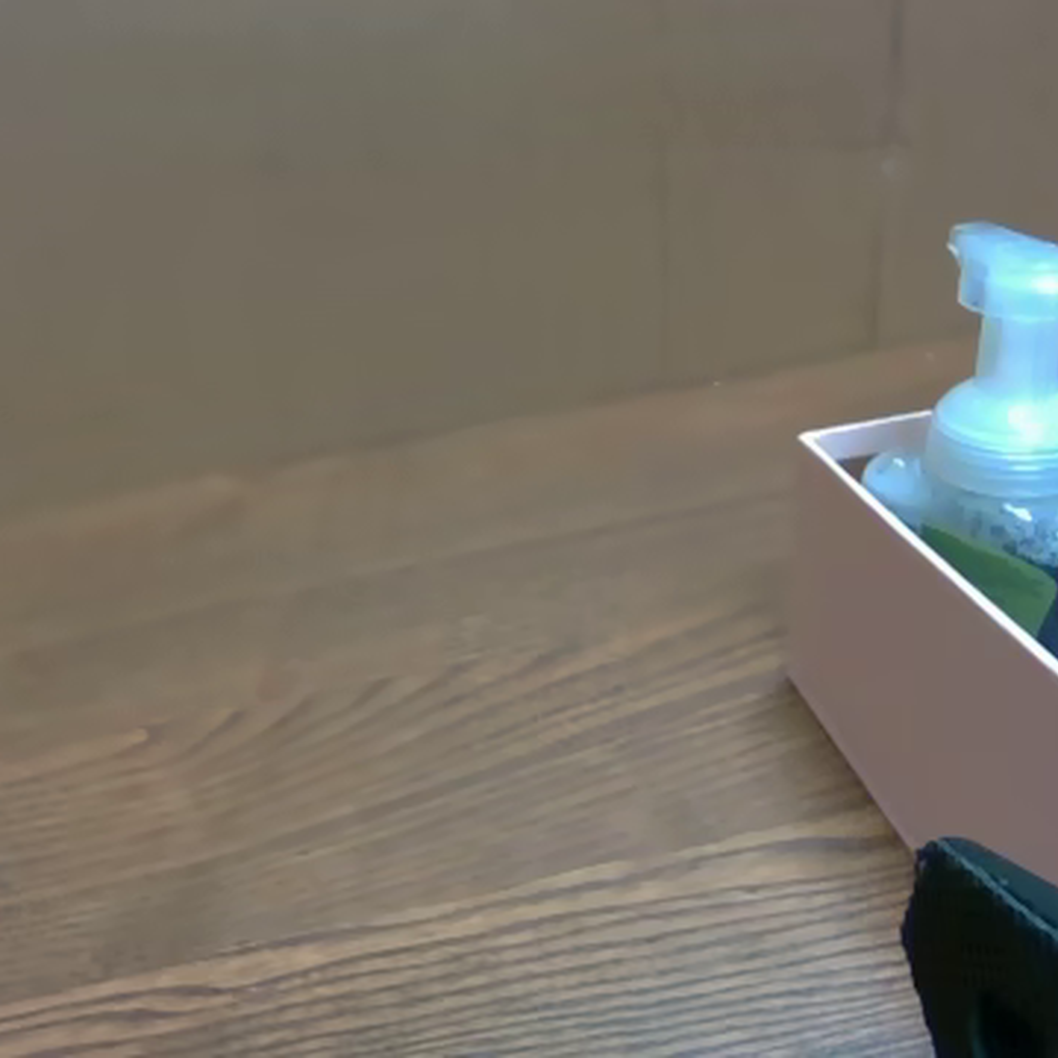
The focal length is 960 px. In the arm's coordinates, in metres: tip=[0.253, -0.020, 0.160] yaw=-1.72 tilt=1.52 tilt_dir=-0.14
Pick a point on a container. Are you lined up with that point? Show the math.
Container: pixel (977, 692)
Going straight down, the gripper lands: below the image
Offset right in the image ≈ 0.122 m
Offset up in the image ≈ 0.123 m
Image right, in the arm's axes = (cos(yaw), sin(yaw)) = (cos(-1.72), sin(-1.72)) = (-0.149, -0.989)
Image up, in the arm's axes = (-sin(yaw), cos(yaw)) = (0.989, -0.149)
Move = offset right · image right + offset up · image up = 0.122 · (-0.149, -0.989) + 0.123 · (0.989, -0.149) = (0.103, -0.139) m
New position = tip + move = (0.253, -0.020) + (0.103, -0.139) = (0.356, -0.159) m
Distance to move = √(0.103² + (-0.139)²) = 0.173 m
Lined up (within 0.02 m)? 0.173 ≥ 0.02, so no
